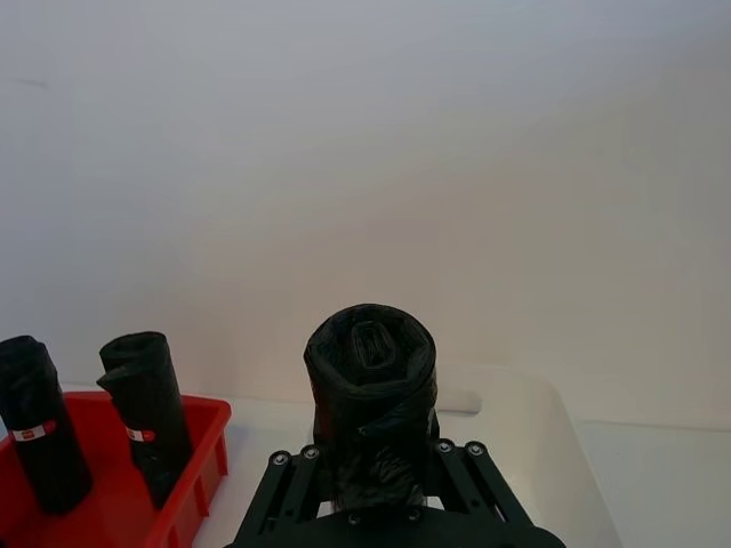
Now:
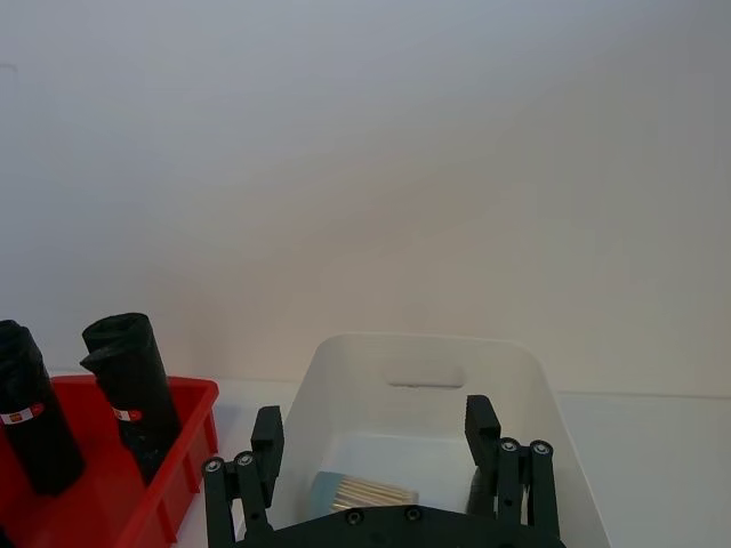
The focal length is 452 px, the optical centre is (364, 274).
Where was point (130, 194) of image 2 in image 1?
[149, 212]
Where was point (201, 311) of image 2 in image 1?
[214, 329]
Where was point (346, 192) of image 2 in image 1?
[364, 214]
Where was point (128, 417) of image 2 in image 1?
[141, 437]
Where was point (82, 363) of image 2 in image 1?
[99, 382]
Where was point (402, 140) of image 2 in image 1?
[422, 165]
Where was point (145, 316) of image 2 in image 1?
[163, 336]
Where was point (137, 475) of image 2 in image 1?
[147, 497]
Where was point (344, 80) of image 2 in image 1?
[366, 105]
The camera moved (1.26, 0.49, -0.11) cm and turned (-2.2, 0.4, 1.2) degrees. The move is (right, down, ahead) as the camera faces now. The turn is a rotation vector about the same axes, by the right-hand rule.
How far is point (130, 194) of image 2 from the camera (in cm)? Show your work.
Match in image 1: (149, 212)
Lens distortion: small
With the camera's turn undone = (149, 212) rotated by (2.2, -0.4, -1.2) degrees = (142, 199)
Parallax in x = 142 - 130 = 12 px
Pixels from centre = 142 - 364 = -222 px
Depth = (focal length * move right - pixels from centre * move ahead) / parallax = (452 * 1.26 - (-222) * (-0.11)) / 12 = (569.52 - 24.42) / 12 = 545.1 / 12 = 45.4 cm
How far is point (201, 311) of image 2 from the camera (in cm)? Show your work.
Match in image 1: (214, 329)
Lens distortion: small
With the camera's turn undone = (214, 329) rotated by (2.2, -0.4, -1.2) degrees = (212, 315)
Parallax in x = 212 - 201 = 11 px
Pixels from centre = 212 - 364 = -152 px
Depth = (focal length * move right - pixels from centre * move ahead) / parallax = (452 * 1.26 - (-152) * (-0.11)) / 11 = (569.52 - 16.72) / 11 = 552.8 / 11 = 50.3 cm
